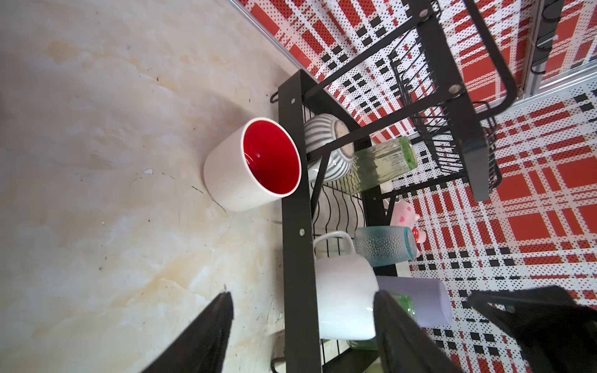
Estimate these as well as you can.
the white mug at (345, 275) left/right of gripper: Right
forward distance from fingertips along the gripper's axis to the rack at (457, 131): 4.7 in
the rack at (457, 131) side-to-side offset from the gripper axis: 5.3 in to the right
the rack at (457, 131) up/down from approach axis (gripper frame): 1.7 in up
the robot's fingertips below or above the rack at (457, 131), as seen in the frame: Below
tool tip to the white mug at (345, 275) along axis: 4.5 in
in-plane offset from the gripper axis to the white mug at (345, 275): 2.0 in to the right and 4.5 in down
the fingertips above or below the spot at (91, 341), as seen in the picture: Above
